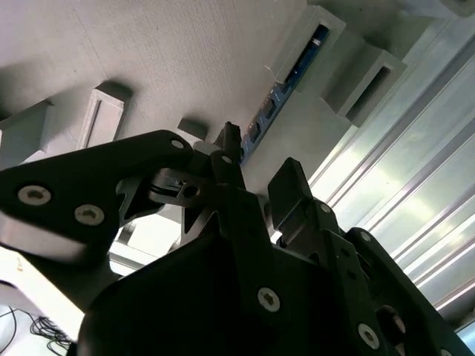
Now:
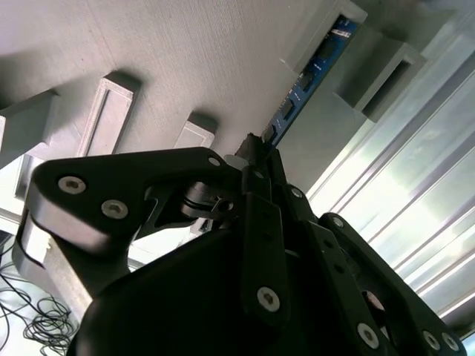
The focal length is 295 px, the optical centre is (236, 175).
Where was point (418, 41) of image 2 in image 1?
[400, 47]
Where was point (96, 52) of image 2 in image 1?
[88, 63]
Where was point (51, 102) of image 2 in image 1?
[46, 112]
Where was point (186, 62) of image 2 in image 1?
[175, 71]
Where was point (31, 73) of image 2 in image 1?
[26, 85]
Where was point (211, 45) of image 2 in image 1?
[198, 54]
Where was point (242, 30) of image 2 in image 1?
[227, 40]
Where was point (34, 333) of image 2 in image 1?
[40, 328]
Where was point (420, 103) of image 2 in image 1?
[405, 105]
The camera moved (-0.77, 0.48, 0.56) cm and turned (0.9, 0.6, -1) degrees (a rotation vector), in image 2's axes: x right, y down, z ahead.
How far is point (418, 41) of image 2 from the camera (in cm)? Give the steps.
In image 1: (400, 47)
Lens distortion: small
With the camera's turn undone = (400, 47) rotated by (-0.9, -0.6, 1) degrees = (397, 56)
Disparity in x = 397 - 418 = -21 px
Pixels from centre = 397 - 236 = 161 px
Depth = (focal length × move right - pixels from centre × move ahead) / disparity = (295 × (-0.77) - 161 × 0.56) / (-21) = (-227.15 - 90.16) / (-21) = -317.31 / (-21) = 15.1 cm
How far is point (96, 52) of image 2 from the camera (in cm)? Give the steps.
In image 1: (88, 63)
Lens distortion: small
With the camera's turn undone = (88, 63) rotated by (-0.9, -0.6, 1) degrees = (87, 65)
Disparity in y = 65 - 52 = 13 px
Pixels from centre = 65 - 175 = -110 px
Depth = (focal length × move down - pixels from centre × move ahead) / disparity = (295 × 0.48 - (-110) × 0.56) / 13 = (141.6 - (-61.6)) / 13 = 203.2 / 13 = 15.6 cm
